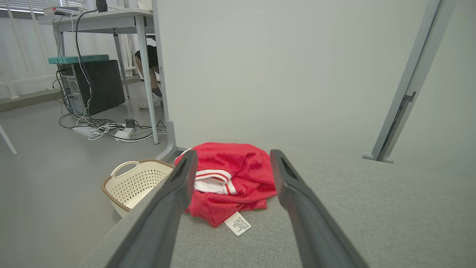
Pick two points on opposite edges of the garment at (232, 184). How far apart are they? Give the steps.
Real size ≈ 12.2 cm
Opposite edges: (231, 215), (235, 143)
Size in pixels = √((235 − 231)² + (215 − 143)²) = 72 px
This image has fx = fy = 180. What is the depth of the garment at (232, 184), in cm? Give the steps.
Distance = focal length × real size / size in pixels = 180 × 12.2 / 72 = 30.5 cm
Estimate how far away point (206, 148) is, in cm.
34.0
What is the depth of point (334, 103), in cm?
70.3
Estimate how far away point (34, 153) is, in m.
1.105
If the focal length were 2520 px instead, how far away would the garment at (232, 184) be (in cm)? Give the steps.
Distance = focal length × real size / size in pixels = 2520 × 12.2 / 72 = 427.0 cm
